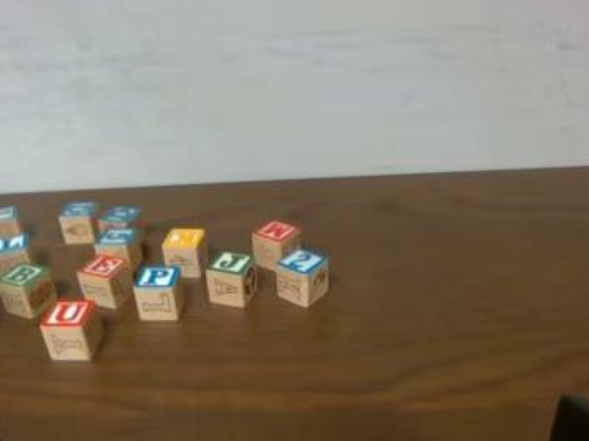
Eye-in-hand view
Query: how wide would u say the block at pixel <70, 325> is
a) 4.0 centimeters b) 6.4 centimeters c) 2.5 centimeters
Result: a
